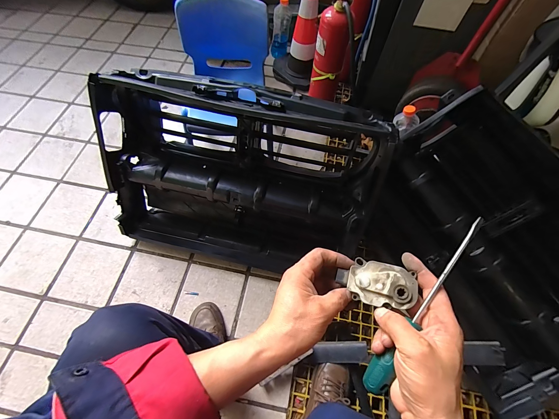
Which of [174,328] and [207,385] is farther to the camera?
[174,328]

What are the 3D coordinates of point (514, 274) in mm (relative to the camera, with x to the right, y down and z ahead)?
(677, 188, 735)

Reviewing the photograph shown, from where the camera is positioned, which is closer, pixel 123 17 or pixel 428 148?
pixel 428 148

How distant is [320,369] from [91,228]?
3.104 ft

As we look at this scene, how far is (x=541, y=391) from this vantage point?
677 mm

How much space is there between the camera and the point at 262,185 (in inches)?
30.23

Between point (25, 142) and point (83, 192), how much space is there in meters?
0.362

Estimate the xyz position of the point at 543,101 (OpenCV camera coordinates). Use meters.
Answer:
(0.853, -0.350, 0.824)

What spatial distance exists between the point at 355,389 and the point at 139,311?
0.687 metres

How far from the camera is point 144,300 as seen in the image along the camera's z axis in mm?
858

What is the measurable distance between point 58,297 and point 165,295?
36.2 cm

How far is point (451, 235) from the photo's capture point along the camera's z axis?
0.767m

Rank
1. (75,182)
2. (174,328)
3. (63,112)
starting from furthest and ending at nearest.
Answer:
1. (63,112)
2. (75,182)
3. (174,328)

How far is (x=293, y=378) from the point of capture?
77.2cm

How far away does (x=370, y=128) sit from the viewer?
1.920 feet

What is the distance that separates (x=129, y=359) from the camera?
27.9cm

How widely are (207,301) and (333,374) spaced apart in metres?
0.449

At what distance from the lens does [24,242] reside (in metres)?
0.942

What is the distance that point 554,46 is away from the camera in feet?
2.513

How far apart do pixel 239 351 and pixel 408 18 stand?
1.195 meters

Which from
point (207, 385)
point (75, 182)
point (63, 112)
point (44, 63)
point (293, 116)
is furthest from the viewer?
point (44, 63)

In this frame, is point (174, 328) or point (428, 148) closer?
point (174, 328)

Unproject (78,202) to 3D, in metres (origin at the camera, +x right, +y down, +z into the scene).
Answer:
(-0.828, -0.029, 1.052)
